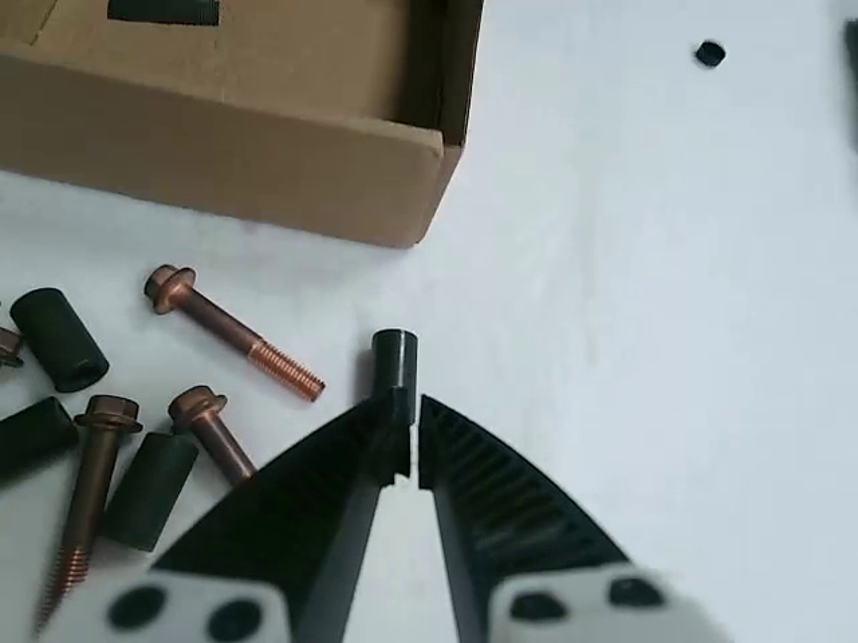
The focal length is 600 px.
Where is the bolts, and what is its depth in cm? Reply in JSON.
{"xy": [236, 332], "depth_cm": 22.2}
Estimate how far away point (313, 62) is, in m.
0.300
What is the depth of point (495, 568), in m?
0.084
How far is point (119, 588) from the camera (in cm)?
7.6
